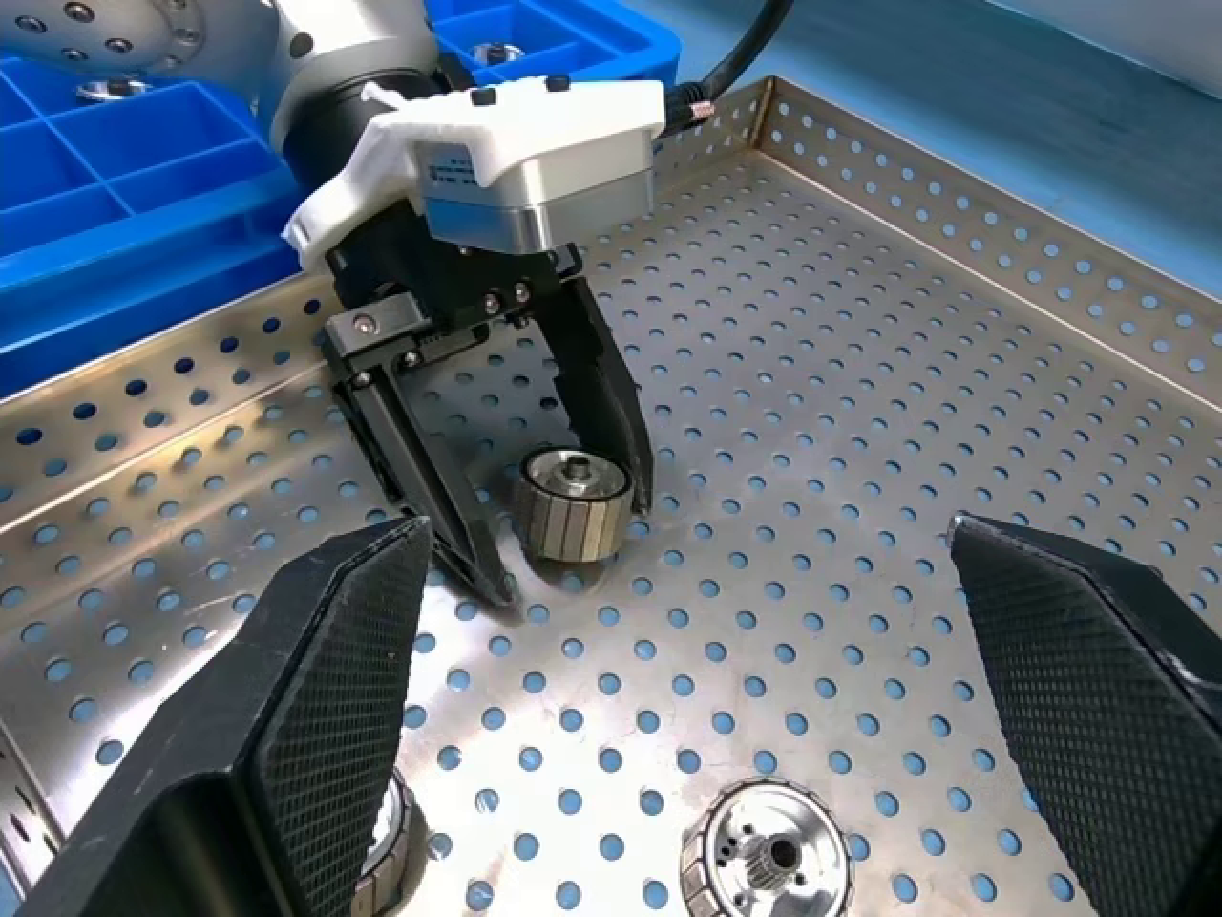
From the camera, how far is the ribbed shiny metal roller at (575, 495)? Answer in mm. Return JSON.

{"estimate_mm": 217}

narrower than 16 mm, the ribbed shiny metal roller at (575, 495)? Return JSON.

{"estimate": false}

